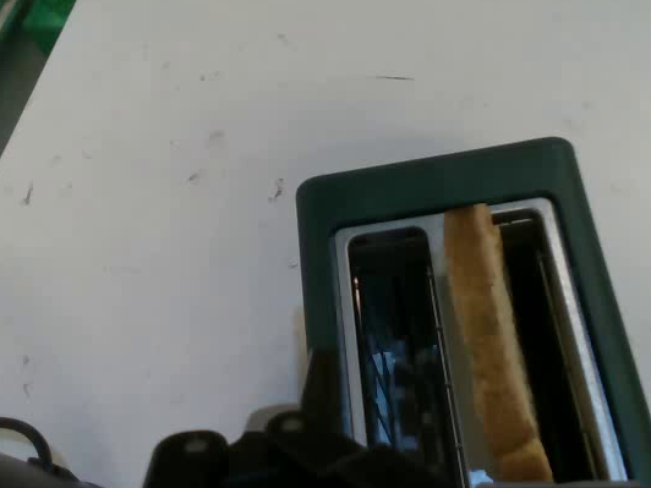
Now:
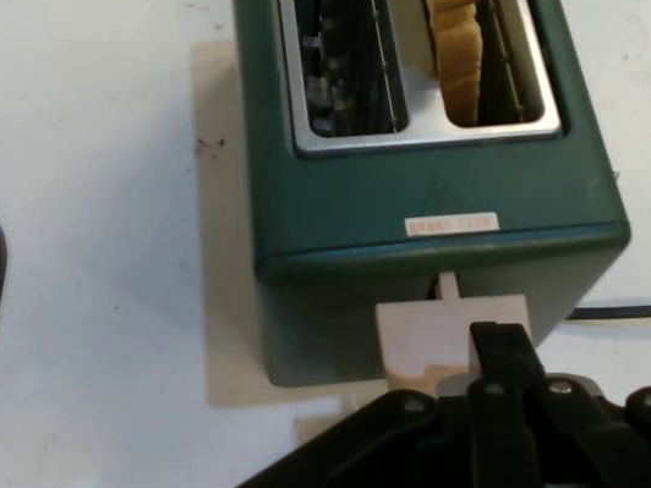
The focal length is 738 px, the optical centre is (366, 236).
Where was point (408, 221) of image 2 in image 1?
out of view
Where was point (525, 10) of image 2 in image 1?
[596, 392]
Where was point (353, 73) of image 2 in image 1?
[437, 387]
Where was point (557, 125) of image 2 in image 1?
out of view
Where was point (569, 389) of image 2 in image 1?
on the gripper
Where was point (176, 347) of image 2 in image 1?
out of view
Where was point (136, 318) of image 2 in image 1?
out of view
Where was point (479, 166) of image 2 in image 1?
out of view
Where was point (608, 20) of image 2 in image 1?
out of view
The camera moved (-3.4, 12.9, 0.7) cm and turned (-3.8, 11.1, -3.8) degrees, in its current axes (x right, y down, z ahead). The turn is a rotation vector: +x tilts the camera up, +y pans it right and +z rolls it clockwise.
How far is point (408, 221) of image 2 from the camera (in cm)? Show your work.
Match in image 1: out of view, so can't triangulate
Estimated depth ≈ 24.4 cm
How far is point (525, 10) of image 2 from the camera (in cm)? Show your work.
Match in image 1: (596, 392)
Lens distortion: small
Corrected for the turn = (596, 392) rotated by (3.8, -11.1, 3.8) degrees = (436, 346)
Disparity in y = 346 - 10 = 336 px
Pixels from centre = 346 - 236 = 110 px
Depth = (focal length * move down - pixels from centre * move ahead) / disparity = (738 * 12.9 - 110 * 0.7) / 336 = (9520.2 - 77) / 336 = 9443.2 / 336 = 28.1 cm
